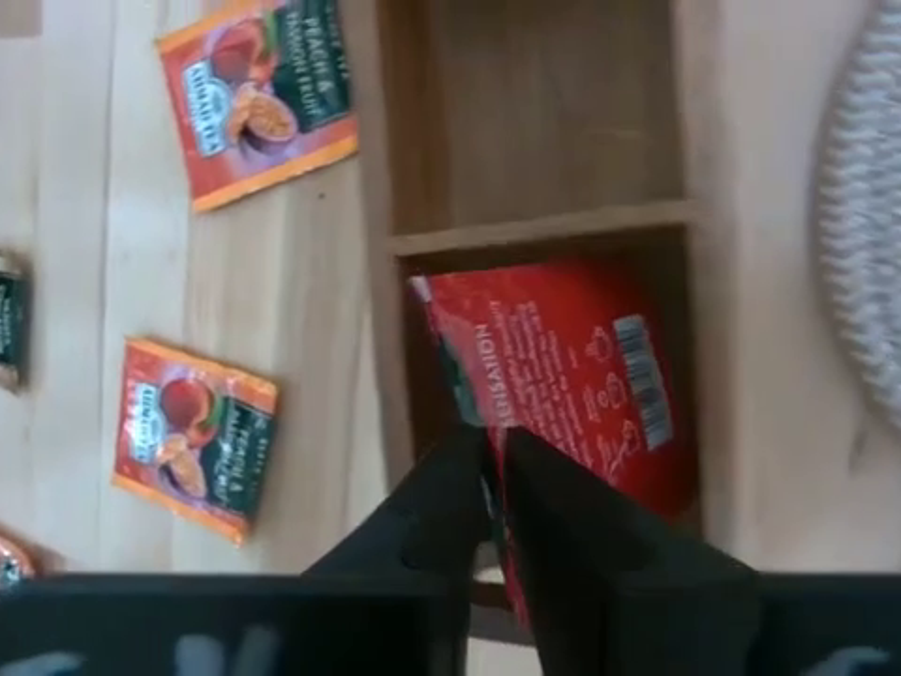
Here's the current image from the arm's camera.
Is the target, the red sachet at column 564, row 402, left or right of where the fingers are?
I'm going with right.
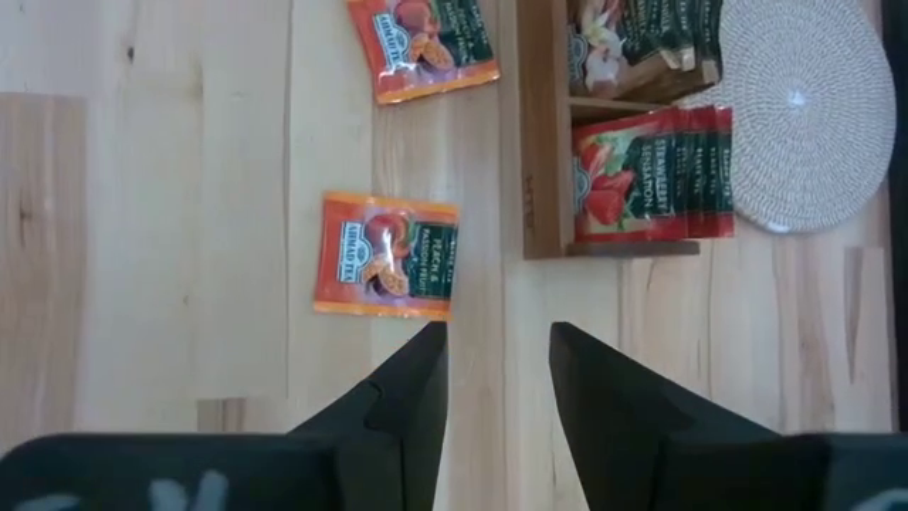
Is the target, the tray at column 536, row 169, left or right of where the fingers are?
I'm going with right.
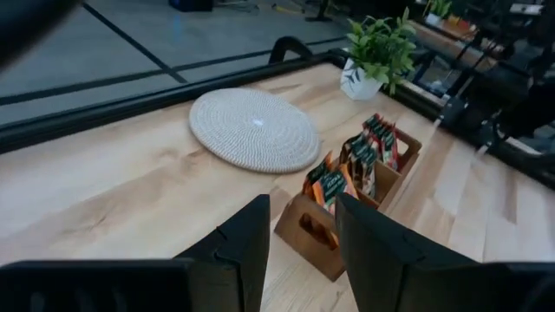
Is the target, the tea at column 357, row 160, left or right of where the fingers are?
I'm going with right.
